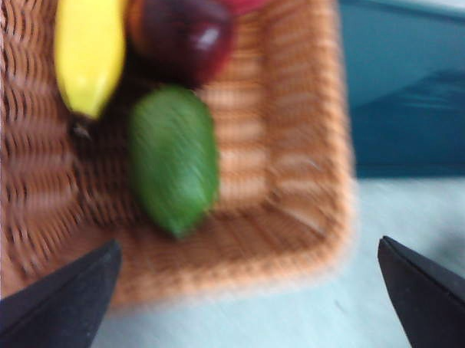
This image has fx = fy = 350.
**Question:** Pushing the banana leftward: does that bring it nearer the image centre?
**Answer:** no

**Question:** After a horizontal flip (left swapped with right), which half of the image would the banana be in, left or right?
**Answer:** right

